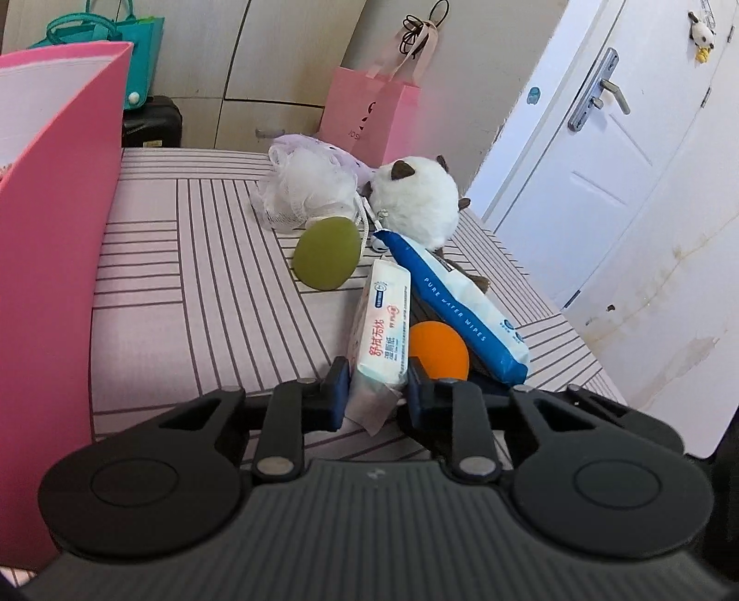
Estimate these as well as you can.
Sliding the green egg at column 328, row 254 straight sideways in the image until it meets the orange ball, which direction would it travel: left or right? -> right
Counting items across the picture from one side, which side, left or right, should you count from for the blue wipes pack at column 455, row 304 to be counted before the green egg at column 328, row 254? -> right
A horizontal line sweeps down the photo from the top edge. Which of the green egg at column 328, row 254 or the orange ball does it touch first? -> the green egg
